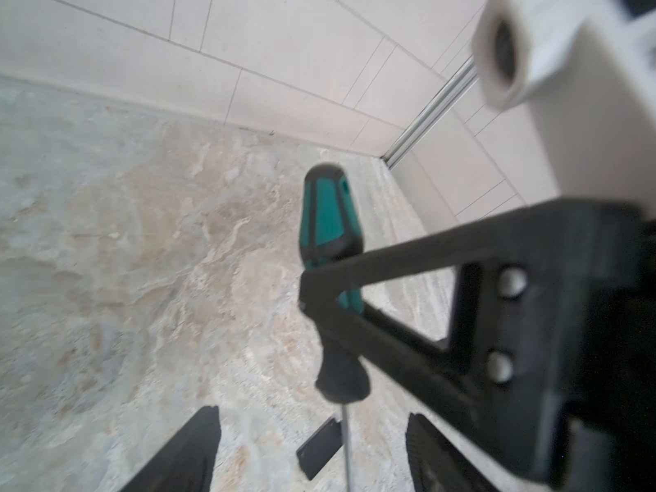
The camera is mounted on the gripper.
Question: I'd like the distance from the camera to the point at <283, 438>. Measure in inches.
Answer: Depth: 9.6 in.

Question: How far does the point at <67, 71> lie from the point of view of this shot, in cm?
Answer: 30.8 cm or so.

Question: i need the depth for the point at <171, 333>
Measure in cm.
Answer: Estimated at 23.5 cm.

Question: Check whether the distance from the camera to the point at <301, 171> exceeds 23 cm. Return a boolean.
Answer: true

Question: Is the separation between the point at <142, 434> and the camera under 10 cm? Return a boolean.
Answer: false

